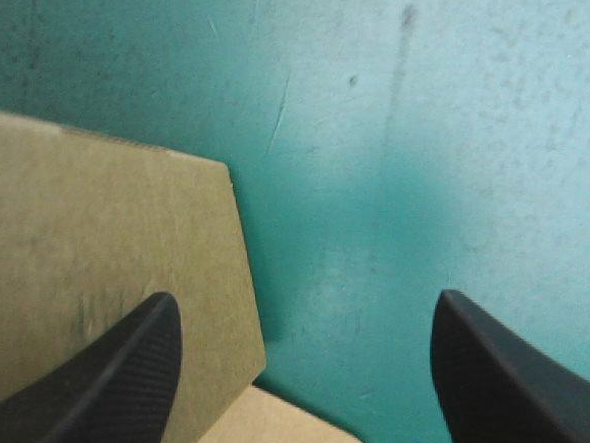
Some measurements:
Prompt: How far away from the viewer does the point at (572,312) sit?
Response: It's 23.5 centimetres away.

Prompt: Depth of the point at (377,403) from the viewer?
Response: 25.9 centimetres from the camera.

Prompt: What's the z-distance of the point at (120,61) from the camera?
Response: It's 26.0 centimetres away.

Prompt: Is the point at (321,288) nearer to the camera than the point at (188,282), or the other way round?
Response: The point at (188,282).

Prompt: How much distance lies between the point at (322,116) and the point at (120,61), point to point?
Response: I get 11.0 centimetres.

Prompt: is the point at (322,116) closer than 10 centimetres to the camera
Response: no

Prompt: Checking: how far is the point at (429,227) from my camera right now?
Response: Approximately 24.1 centimetres.

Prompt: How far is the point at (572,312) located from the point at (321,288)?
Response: 11.6 centimetres or so.

